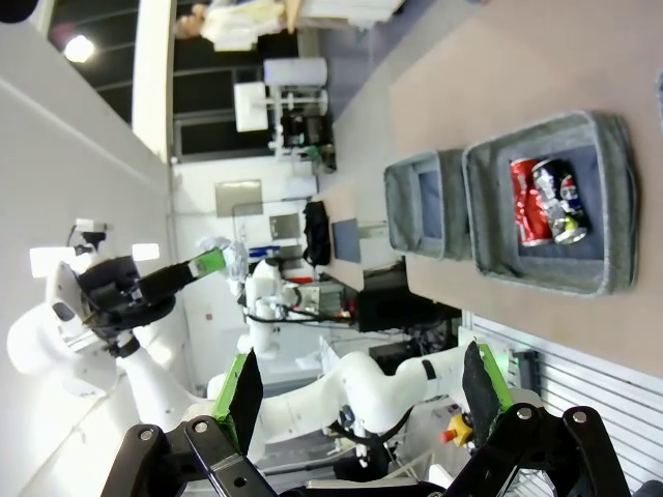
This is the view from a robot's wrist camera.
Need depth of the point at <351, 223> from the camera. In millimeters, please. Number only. 2035
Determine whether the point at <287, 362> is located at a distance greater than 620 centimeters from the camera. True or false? False.
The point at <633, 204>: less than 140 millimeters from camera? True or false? False.
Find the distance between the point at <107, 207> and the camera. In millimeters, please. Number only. 3123
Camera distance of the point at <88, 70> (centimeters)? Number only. 516.2
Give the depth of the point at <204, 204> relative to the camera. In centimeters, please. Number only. 600.2
